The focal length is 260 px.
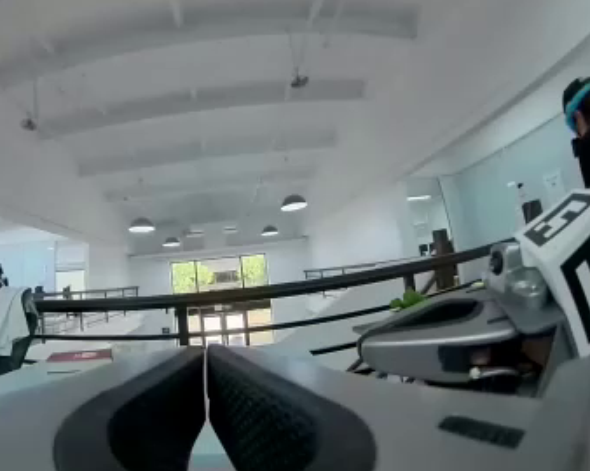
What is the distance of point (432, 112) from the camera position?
364.3 cm

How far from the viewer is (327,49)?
3.33 meters

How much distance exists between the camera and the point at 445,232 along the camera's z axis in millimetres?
3791

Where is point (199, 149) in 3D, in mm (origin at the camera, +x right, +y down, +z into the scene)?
(-1826, -1746, 4812)

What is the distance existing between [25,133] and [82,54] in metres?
1.89

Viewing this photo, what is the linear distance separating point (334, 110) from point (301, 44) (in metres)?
1.84

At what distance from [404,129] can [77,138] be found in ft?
18.36

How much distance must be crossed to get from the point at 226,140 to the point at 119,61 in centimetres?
269.1

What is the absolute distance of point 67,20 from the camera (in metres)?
1.49

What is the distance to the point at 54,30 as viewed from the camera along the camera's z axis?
4.917ft

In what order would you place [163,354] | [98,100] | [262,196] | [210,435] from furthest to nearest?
[262,196], [98,100], [210,435], [163,354]

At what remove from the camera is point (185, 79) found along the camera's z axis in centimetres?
316.3

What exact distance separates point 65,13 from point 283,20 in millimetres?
2443

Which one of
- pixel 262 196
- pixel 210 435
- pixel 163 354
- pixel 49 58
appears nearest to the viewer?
pixel 163 354

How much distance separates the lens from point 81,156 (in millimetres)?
3772

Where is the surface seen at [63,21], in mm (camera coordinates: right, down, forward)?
(-2174, -2268, 1482)

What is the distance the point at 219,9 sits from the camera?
221.3cm

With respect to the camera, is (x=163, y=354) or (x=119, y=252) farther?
(x=119, y=252)

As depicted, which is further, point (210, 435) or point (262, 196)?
point (262, 196)

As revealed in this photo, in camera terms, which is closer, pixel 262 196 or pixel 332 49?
pixel 332 49

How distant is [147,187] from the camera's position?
5.17 m

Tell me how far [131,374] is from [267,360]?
0.05 meters

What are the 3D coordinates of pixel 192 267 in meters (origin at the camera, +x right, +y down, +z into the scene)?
(-2.269, 0.763, 5.615)
